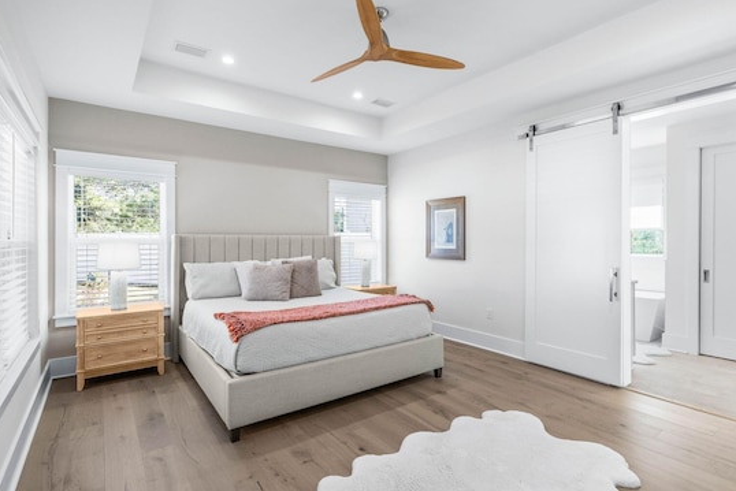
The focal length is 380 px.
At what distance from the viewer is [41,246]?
3198mm

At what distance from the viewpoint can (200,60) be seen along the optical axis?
347cm

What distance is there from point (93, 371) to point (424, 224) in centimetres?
402

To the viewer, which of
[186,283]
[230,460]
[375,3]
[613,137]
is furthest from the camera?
[186,283]

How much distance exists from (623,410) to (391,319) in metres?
1.88

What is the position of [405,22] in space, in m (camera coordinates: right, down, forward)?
(0.28, -1.69, 2.89)

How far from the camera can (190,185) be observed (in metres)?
4.27

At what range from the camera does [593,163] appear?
354 centimetres

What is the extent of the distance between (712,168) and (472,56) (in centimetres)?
308

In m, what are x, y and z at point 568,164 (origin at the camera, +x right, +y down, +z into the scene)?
(1.95, -0.78, 3.72)

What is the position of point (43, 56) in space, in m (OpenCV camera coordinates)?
(-2.40, -1.40, 2.80)

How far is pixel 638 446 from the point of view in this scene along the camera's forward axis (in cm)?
238

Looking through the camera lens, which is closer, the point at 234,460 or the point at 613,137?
the point at 234,460

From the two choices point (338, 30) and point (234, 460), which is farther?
point (338, 30)

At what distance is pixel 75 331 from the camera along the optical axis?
11.9 feet

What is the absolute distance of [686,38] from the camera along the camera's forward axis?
258cm

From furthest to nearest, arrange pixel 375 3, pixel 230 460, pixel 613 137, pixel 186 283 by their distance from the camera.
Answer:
pixel 186 283 → pixel 613 137 → pixel 375 3 → pixel 230 460

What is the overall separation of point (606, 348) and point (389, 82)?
10.8 feet

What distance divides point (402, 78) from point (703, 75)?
243 cm

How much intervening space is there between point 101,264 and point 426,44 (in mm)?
3442

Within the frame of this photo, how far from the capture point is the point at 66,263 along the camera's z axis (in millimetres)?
3624

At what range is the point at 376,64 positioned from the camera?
358 cm

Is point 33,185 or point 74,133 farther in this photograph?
point 74,133
